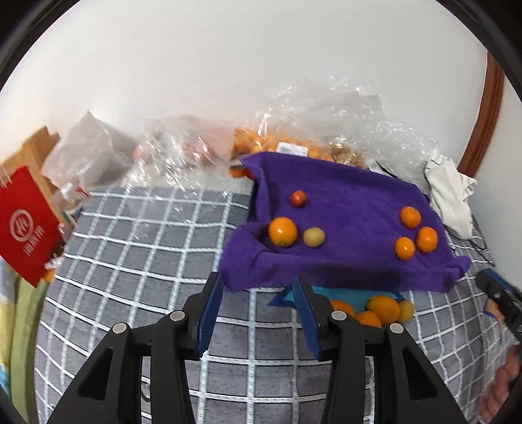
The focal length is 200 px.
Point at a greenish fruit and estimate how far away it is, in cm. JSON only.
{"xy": [314, 237], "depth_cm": 22.8}
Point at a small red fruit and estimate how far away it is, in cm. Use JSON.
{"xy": [299, 198], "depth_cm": 27.1}
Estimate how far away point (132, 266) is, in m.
0.204
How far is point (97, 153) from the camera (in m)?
0.321
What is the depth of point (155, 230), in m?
0.242
